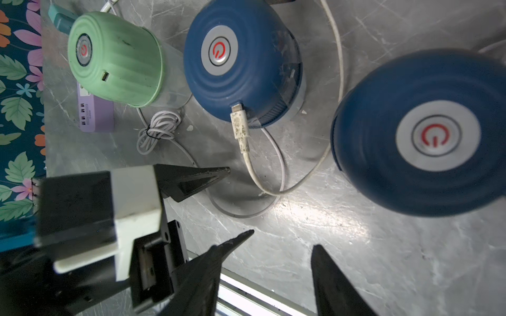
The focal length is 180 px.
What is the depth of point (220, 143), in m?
0.26
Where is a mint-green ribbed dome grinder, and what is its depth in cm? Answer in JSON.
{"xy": [117, 59], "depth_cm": 17.4}
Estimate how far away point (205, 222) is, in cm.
28.2
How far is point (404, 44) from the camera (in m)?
0.17
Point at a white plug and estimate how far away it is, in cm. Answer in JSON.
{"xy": [239, 120], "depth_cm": 11.8}
